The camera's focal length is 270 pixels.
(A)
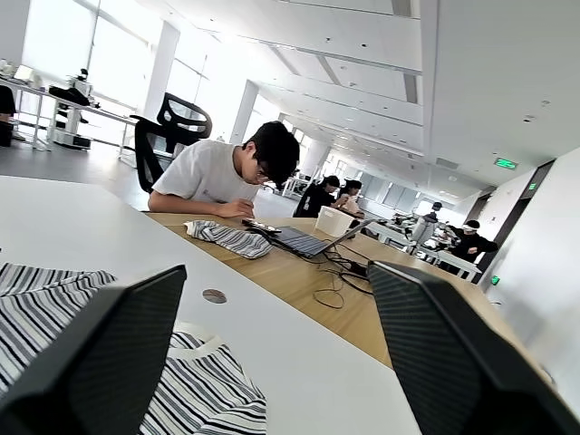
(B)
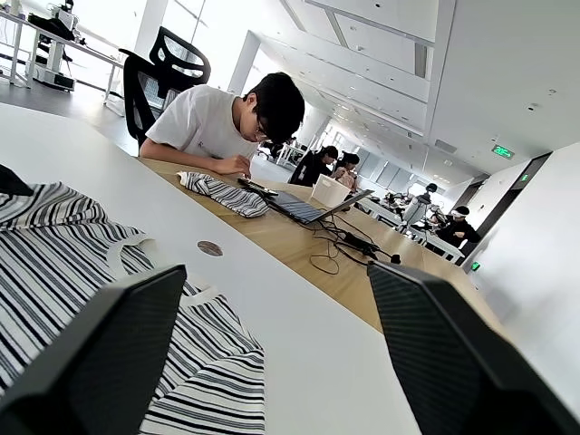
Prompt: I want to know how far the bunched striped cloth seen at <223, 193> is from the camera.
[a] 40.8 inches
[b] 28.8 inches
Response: b

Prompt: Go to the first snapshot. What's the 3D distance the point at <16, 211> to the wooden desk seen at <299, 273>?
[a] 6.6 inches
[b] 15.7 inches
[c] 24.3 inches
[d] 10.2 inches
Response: c

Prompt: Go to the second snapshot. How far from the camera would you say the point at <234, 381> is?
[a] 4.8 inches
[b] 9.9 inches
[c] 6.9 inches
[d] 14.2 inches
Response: b

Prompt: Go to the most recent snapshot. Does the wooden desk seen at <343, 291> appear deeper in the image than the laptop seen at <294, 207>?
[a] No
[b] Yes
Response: a

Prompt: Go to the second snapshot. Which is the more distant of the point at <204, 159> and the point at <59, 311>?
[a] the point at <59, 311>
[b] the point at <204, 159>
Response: b

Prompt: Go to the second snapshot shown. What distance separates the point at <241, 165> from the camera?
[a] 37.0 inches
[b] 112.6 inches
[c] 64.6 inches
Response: a

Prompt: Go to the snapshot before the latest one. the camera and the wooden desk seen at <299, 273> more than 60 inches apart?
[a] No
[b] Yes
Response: a

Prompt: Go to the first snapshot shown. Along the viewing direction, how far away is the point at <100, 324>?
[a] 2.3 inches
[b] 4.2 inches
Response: a

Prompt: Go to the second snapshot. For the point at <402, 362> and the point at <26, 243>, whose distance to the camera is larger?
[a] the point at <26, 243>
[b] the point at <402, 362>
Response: a

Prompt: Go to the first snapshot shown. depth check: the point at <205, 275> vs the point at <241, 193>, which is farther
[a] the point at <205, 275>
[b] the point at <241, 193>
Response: b

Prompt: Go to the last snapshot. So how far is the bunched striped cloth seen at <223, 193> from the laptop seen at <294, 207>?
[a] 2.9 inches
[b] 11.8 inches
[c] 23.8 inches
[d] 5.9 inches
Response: b

